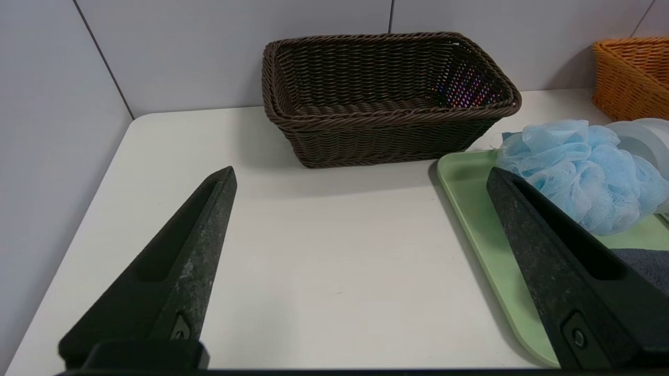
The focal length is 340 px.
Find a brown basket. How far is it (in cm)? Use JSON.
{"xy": [382, 98], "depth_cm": 54.3}
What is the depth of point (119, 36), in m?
0.450
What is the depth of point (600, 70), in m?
0.518
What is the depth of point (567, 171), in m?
0.299
